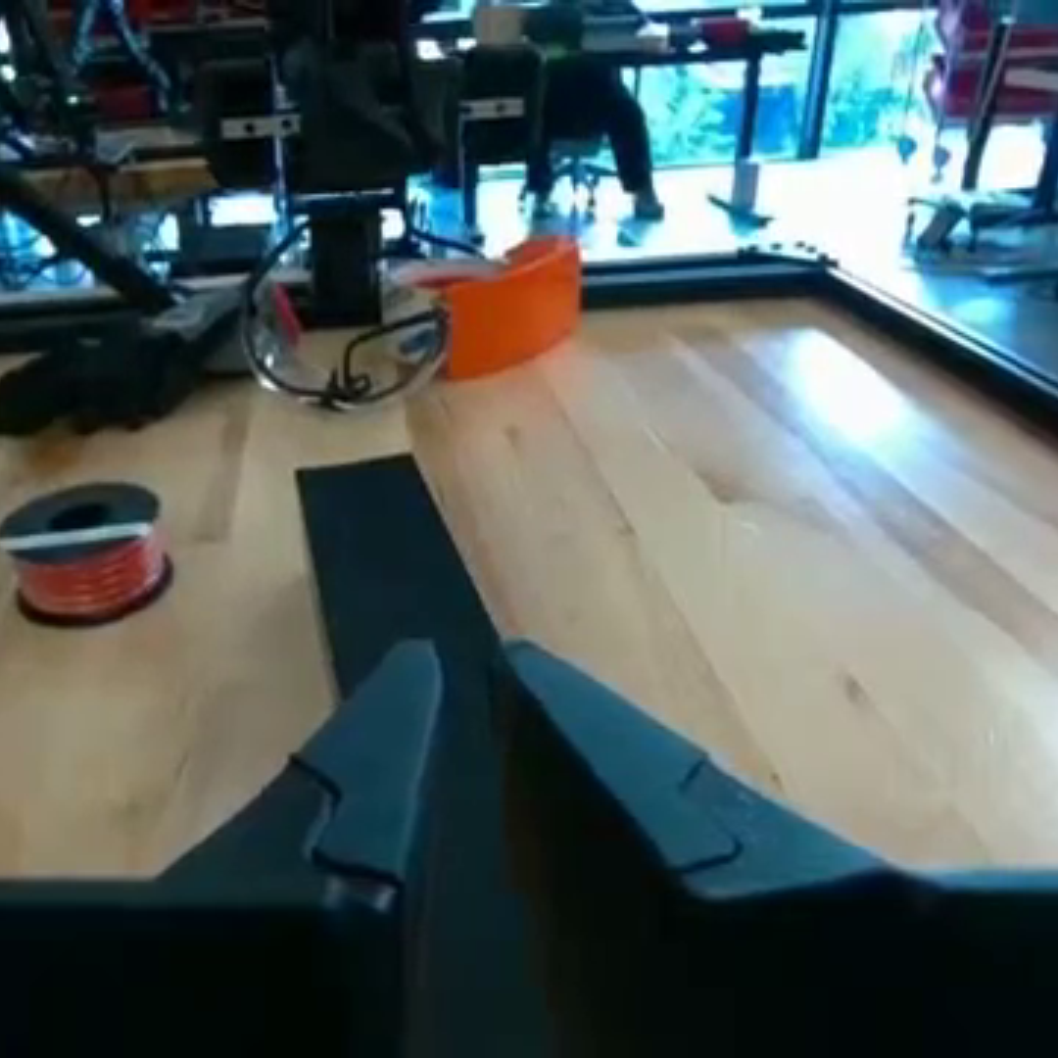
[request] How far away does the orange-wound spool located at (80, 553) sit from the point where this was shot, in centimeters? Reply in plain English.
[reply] The distance between the lens and the orange-wound spool located at (80, 553) is 38.7cm.
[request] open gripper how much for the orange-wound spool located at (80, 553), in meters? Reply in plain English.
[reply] The true width of the orange-wound spool located at (80, 553) is 0.058m.
